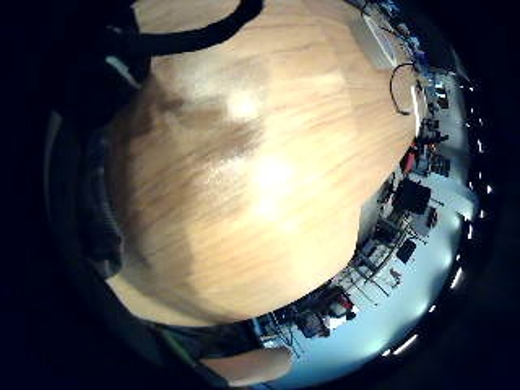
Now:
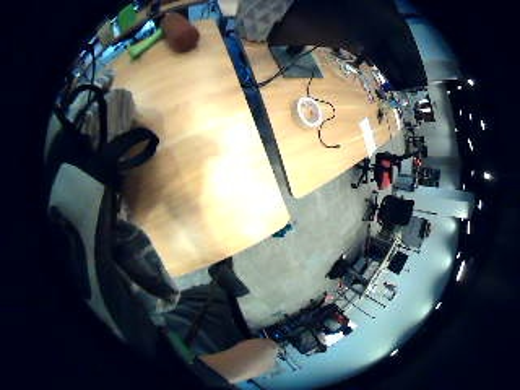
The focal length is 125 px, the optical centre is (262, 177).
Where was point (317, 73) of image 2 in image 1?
out of view
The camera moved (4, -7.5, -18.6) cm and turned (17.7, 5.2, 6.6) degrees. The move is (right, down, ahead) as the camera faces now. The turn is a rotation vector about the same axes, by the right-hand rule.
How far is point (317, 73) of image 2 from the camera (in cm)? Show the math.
In image 1: out of view, so can't triangulate
Estimated depth ~ 45.0 cm
